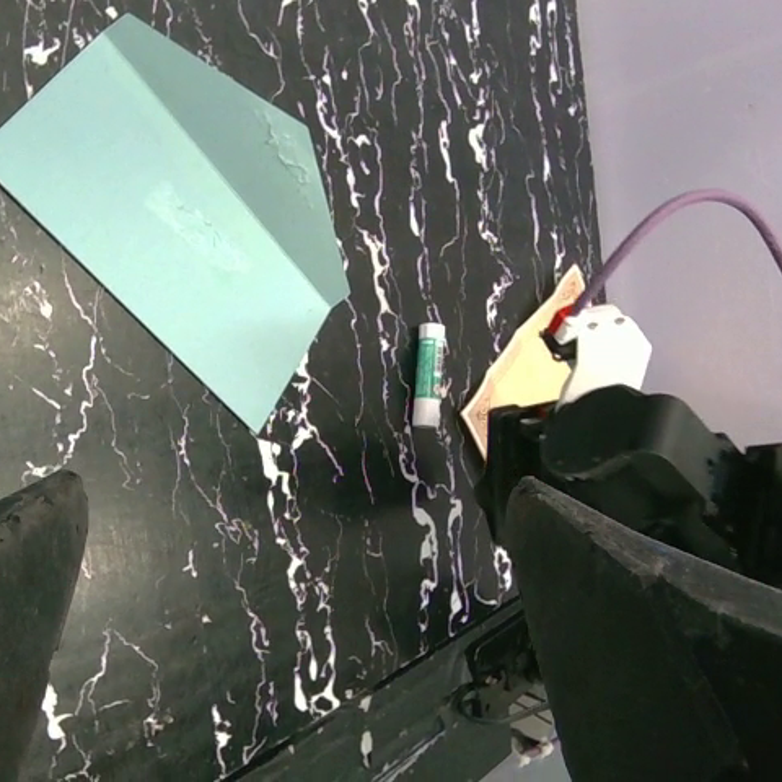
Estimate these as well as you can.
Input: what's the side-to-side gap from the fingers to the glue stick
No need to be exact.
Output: 101 millimetres to the right
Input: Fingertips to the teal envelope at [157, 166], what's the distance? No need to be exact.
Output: 303 millimetres
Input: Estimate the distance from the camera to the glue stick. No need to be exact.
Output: 552 millimetres
